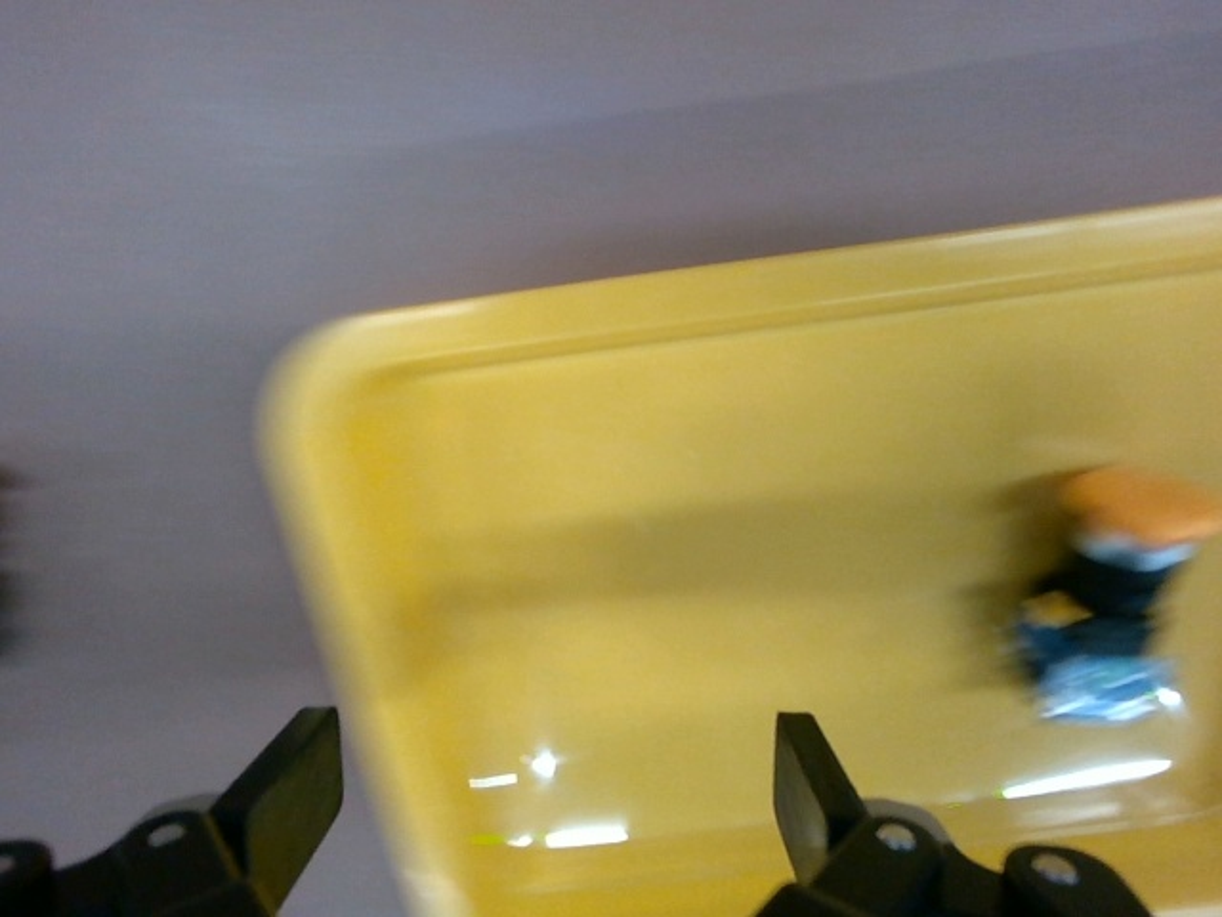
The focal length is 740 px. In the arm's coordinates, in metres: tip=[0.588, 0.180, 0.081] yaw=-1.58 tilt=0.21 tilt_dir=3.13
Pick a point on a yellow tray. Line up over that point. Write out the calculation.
Yellow tray: pixel (608, 524)
Going straight down, the gripper lands at: (580, 555)
Error right in the image ≈ 0.009 m
Error up in the image ≈ 0.011 m
Image right, in the arm's axes = (cos(yaw), sin(yaw)) = (cos(-1.58), sin(-1.58)) = (-0.009, -1.000)
Image up, in the arm's axes = (-sin(yaw), cos(yaw)) = (1.000, -0.009)
Move = error right × image right + error up × image up = 0.009 × (-0.009, -1.000) + 0.011 × (1.000, -0.009) = (0.011, -0.009) m
Target = tip + move = (0.588, 0.180) + (0.011, -0.009) = (0.599, 0.171) m
Distance to move = √(0.011² + (-0.009)²) = 0.014 m
Lined up before the move (within 0.02 m)? 0.014 < 0.02, so yes
